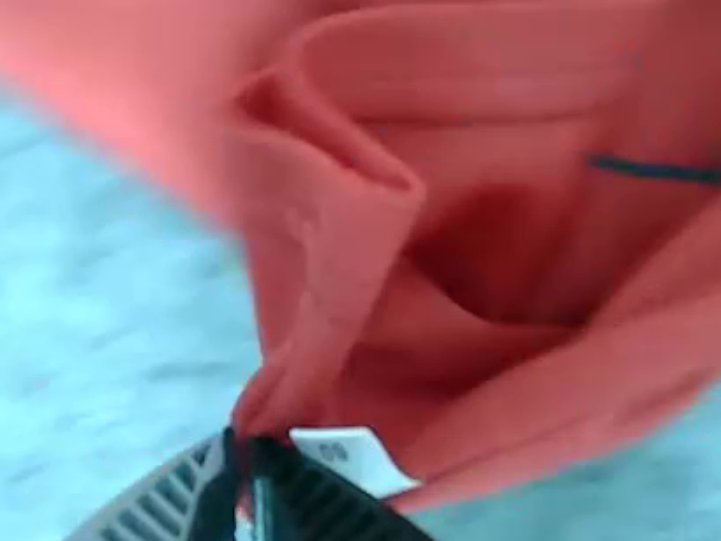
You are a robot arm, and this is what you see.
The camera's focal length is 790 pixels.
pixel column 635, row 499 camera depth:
0.182 meters
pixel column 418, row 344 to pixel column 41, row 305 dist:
0.070 meters
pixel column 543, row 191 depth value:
0.135 meters
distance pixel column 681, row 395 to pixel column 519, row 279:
0.040 meters
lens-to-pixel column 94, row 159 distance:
0.133 meters
